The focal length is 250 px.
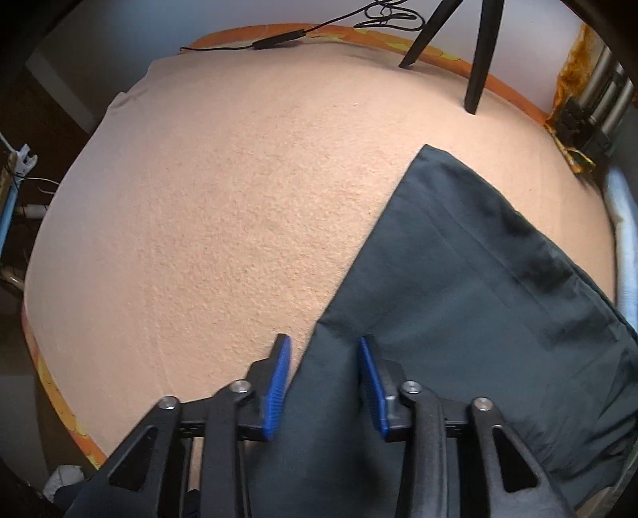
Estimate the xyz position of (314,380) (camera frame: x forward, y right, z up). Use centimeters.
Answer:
(11.9, -0.3, -5.3)

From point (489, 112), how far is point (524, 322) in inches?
8.06

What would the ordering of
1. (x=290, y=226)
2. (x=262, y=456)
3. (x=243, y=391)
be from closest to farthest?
(x=243, y=391)
(x=262, y=456)
(x=290, y=226)

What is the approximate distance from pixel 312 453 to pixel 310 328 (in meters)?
0.070

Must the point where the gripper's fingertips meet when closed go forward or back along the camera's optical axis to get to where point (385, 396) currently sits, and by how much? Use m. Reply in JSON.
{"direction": "back", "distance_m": 0.057}

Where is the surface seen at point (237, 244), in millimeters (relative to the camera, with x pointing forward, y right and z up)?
(146, -51, 20)

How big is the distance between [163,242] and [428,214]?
0.575 ft

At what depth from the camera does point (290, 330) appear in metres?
0.134

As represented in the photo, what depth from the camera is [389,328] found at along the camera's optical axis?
0.123m

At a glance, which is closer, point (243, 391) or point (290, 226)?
point (243, 391)

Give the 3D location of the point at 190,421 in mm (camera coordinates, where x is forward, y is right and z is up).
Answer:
(64, -43, -48)

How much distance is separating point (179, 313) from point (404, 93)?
0.252m

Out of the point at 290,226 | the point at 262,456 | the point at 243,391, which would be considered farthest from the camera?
the point at 290,226

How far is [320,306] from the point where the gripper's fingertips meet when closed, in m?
0.021

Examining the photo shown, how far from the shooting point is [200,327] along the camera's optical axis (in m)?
0.133

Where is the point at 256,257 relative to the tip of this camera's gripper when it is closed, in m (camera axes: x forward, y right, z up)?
(0.014, -0.038, 0.048)

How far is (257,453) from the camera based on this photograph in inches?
4.26

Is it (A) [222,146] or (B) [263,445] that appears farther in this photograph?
(A) [222,146]

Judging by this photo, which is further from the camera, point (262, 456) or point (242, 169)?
point (242, 169)

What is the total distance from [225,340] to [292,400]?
1.97 inches

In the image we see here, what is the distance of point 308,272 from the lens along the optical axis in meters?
0.141

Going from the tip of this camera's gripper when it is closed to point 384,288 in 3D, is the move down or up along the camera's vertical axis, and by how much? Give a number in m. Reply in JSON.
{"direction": "up", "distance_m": 0.031}

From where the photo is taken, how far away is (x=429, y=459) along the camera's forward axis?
1.78 inches

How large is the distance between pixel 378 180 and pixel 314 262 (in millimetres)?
69

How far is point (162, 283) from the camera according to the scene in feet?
0.458

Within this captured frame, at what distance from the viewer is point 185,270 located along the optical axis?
142 mm

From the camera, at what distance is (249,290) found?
0.453 feet
